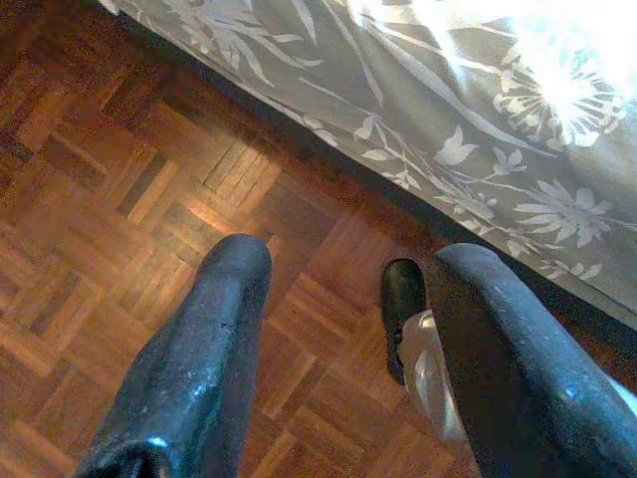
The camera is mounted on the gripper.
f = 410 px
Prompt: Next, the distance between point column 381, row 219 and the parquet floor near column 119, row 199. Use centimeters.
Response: 45.3 centimeters.

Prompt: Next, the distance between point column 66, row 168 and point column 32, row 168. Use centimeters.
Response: 6.2 centimeters.

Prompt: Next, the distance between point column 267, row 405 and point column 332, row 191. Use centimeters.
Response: 38.1 centimeters.

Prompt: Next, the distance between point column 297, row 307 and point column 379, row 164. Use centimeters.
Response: 31.1 centimeters.

